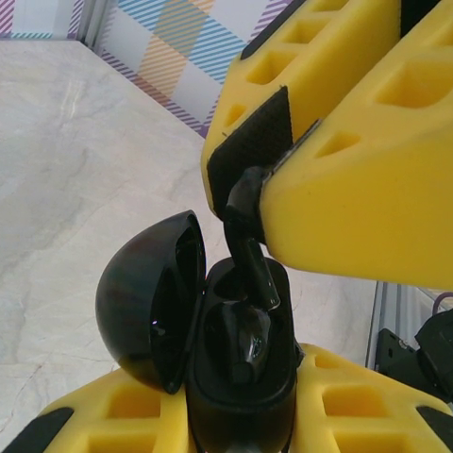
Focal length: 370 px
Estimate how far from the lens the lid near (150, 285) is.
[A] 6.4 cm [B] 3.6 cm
[A]
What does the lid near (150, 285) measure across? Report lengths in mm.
20 mm.
